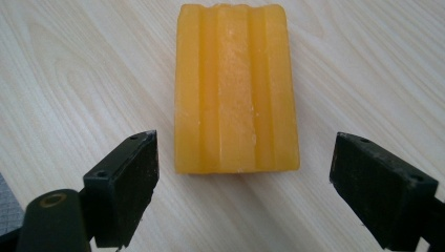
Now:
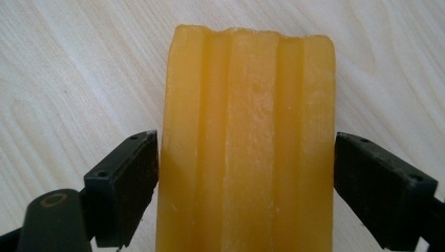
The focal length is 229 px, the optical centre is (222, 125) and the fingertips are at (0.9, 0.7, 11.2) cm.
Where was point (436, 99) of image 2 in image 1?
[371, 52]
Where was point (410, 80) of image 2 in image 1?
[350, 40]
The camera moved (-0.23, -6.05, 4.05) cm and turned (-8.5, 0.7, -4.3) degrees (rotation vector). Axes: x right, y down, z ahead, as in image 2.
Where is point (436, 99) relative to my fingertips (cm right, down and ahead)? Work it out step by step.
In image 1: (371, 52)
Lens distortion: small
Without the rotation = (371, 52) rotated by (8.5, -0.7, 4.3) degrees = (382, 25)
Disparity in y = 25 - 99 = -74 px
Pixels from centre = 25 - 125 = -100 px
Depth = (focal length · move down - pixels from centre · move ahead) / disparity = (229 · (-6.05) - (-100) · 4.05) / (-74) = (-1385.45 - (-405)) / (-74) = -980.45 / (-74) = 13.2 cm
Right of the camera ≈ 12.5 cm
Down from the camera ≈ -1.6 cm
From the fingertips = (right, down, depth) - fingertips = (12.5, -1.6, 13.2) - (0.9, 0.7, 11.2) = (11.6, -2.3, 2.0) cm
Between the fingers? no
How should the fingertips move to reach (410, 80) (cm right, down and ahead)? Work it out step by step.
In image 1: (350, 40)
Lens distortion: small
Without the rotation = (350, 40) rotated by (8.5, -0.7, 4.3) degrees = (362, 10)
Disparity in y = 10 - 80 = -70 px
Pixels from centre = 10 - 125 = -115 px
Depth = (focal length · move down - pixels from centre · move ahead) / disparity = (229 · (-6.05) - (-115) · 4.05) / (-70) = (-1385.45 - (-465.75)) / (-70) = -919.7 / (-70) = 13.1 cm
Right of the camera ≈ 10.9 cm
Down from the camera ≈ -2.7 cm
From the fingertips = (right, down, depth) - fingertips = (10.9, -2.7, 13.1) - (0.9, 0.7, 11.2) = (10.0, -3.4, 1.9) cm
Between the fingers? no
